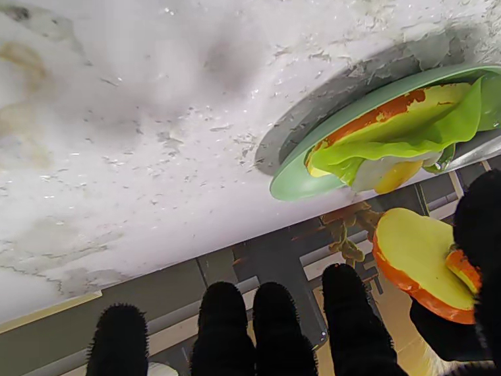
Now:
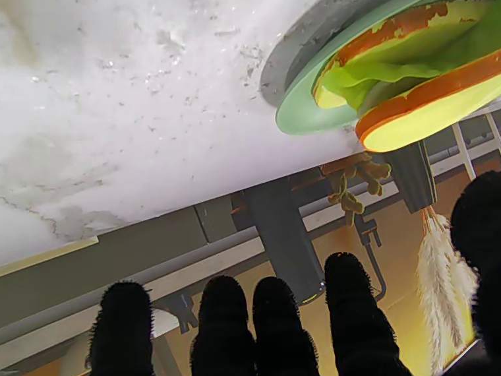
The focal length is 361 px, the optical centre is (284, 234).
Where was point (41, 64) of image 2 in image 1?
[53, 166]
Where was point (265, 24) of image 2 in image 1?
[256, 118]
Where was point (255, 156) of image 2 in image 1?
[254, 214]
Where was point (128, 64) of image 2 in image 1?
[132, 158]
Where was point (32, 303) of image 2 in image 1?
[34, 358]
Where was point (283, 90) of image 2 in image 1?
[278, 163]
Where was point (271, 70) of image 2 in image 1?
[265, 150]
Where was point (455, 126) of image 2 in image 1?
[452, 174]
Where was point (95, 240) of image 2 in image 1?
[98, 294]
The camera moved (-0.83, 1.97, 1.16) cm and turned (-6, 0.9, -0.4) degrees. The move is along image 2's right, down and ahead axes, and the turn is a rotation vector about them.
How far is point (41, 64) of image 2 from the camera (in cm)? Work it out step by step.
In image 1: (53, 166)
Lens distortion: small
Corrected for the turn = (53, 166) rotated by (6, -0.9, 0.4) degrees = (39, 123)
Disparity in y = 123 − 64 = 59 px
Pixels from centre = 123 − 234 = -111 px
Depth = (focal length × move down − pixels from centre × move ahead) ÷ disparity = (361 × 1.97 − (-111) × 1.16) ÷ 59 = (711.17 − (-128.76)) ÷ 59 = 839.93 ÷ 59 = 14.2 cm
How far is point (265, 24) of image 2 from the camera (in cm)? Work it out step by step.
In image 1: (256, 118)
Lens distortion: small
Corrected for the turn = (256, 118) rotated by (6, -0.9, 0.4) degrees = (250, 74)
Disparity in y = 74 − 24 = 50 px
Pixels from centre = 74 − 234 = -160 px
Depth = (focal length × move down − pixels from centre × move ahead) ÷ disparity = (361 × 1.97 − (-160) × 1.16) ÷ 50 = (711.17 − (-185.6)) ÷ 50 = 896.77 ÷ 50 = 17.9 cm
